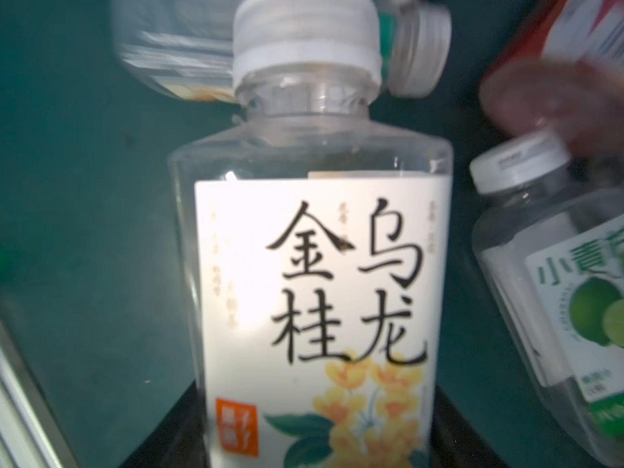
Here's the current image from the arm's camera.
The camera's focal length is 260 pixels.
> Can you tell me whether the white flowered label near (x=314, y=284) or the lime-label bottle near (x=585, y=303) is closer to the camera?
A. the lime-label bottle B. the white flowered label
B
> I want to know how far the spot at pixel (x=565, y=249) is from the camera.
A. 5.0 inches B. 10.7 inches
A
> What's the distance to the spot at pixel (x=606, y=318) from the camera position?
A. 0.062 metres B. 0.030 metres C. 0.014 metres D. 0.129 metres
D
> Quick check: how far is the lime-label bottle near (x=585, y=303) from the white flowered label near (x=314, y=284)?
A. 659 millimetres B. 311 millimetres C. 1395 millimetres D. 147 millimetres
D
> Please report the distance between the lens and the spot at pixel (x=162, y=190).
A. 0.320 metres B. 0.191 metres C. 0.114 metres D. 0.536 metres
B
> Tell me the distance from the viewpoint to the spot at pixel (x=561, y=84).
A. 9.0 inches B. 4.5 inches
B
